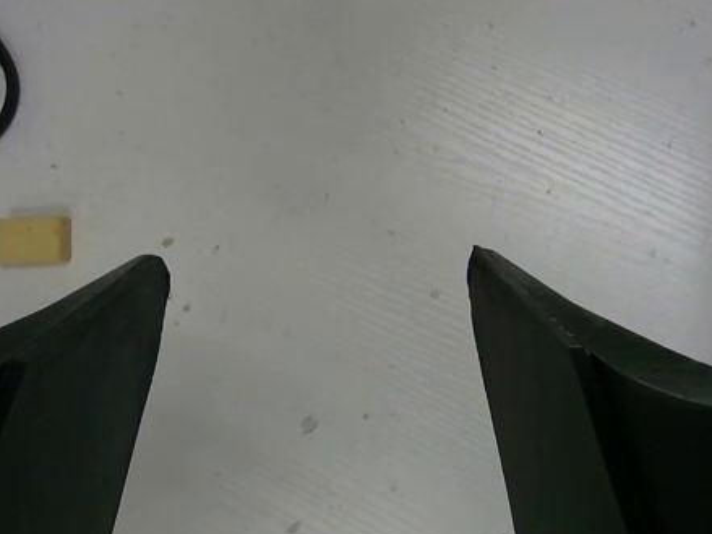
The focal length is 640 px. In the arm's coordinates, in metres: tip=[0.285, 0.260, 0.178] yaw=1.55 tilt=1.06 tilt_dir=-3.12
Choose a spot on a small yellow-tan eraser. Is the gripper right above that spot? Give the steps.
Small yellow-tan eraser: at (28, 241)
Going straight down, the gripper lands at: (353, 285)
Error right in the image ≈ -0.152 m
Error up in the image ≈ 0.021 m
Image right, in the arm's axes = (cos(yaw), sin(yaw)) = (cos(1.55), sin(1.55)) = (0.021, 1.000)
Image up, in the arm's axes = (-sin(yaw), cos(yaw)) = (-1.000, 0.021)
Move = error right × image right + error up × image up = -0.152 × (0.021, 1.000) + 0.021 × (-1.000, 0.021) = (-0.024, -0.152) m
Goal = tip + move = (0.285, 0.260) + (-0.024, -0.152) = (0.261, 0.108) m
Length of the move = √((-0.024)² + (-0.152)²) = 0.154 m
Lined up (within 0.02 m)? 0.154 ≥ 0.02, so no
